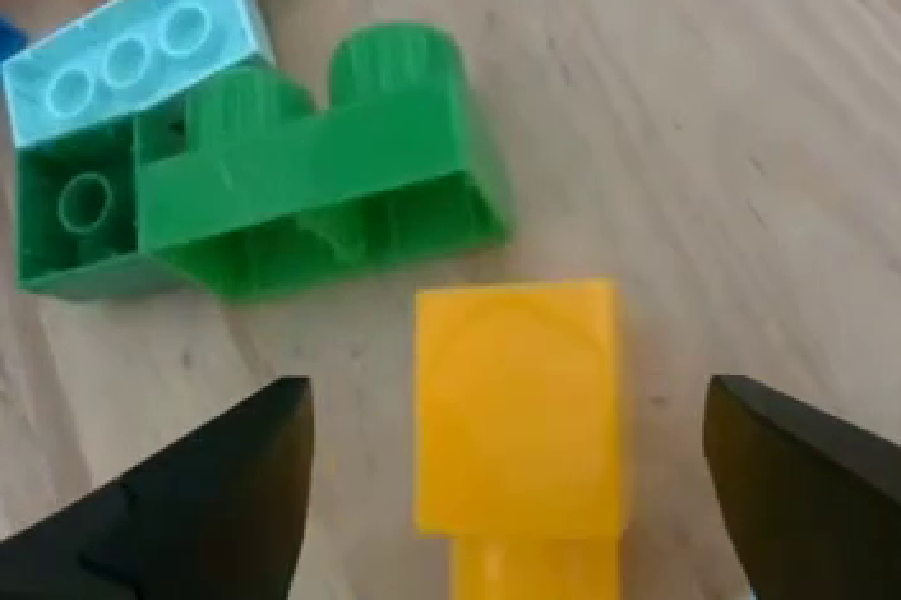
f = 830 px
To crop this photo so the green block located at (307, 197) stays in but the yellow block located at (521, 440) is cut off, which side should I trim from, left or right? -> Right
Turn this picture upside down. Is the yellow block located at (521, 440) then on the right or left of the green block located at (307, 197)? -> Left
